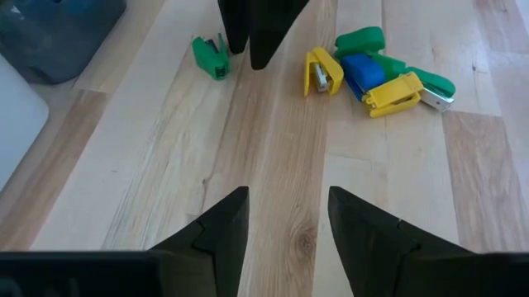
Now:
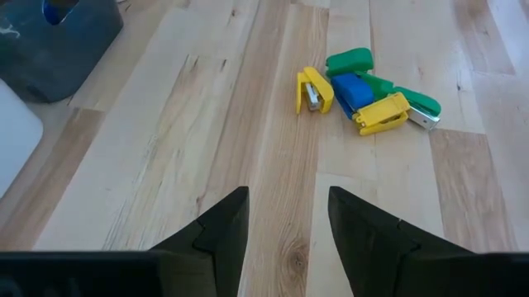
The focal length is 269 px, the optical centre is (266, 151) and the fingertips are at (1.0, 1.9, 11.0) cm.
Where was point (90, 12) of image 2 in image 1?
out of view
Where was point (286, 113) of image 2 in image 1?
[294, 95]
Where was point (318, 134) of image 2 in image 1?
[327, 116]
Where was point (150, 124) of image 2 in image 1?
[155, 106]
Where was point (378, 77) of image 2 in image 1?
[390, 57]
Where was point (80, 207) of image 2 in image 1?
[87, 187]
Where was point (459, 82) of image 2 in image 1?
[475, 63]
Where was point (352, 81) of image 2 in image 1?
[363, 61]
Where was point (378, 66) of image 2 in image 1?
[390, 46]
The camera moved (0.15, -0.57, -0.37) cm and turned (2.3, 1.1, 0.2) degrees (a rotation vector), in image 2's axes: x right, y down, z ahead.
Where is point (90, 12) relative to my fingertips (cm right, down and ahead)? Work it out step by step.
Match in image 1: out of view, so can't triangulate
Depth ≈ 23.8 cm
Right of the camera ≈ -15.8 cm
Down from the camera ≈ -12.5 cm
From the fingertips = (right, down, depth) - fingertips = (-15.8, -12.5, 23.8) - (1.0, 1.9, 11.0) = (-16.8, -14.4, 12.8) cm
Would closing now pinch that exact spot? no
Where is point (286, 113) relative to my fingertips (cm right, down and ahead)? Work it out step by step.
Match in image 1: (294, 95)
Lens distortion: small
Without the rotation = (294, 95) rotated by (-2.3, -1.1, -0.2) degrees = (288, 106)
Parallax in y = 106 - 113 = -7 px, too small to triangulate
Depth ≈ 22.2 cm
Right of the camera = (x - centre x) × depth / focal length = (286 - 266) × 22.2 / 269 = 1.7 cm
Down from the camera = (y - centre y) × depth / focal length = (113 - 151) × 22.2 / 269 = -3.1 cm
From the fingertips = (right, down, depth) - fingertips = (1.7, -3.1, 22.2) - (1.0, 1.9, 11.0) = (0.7, -5.0, 11.2) cm
Would closing now pinch that exact spot? no
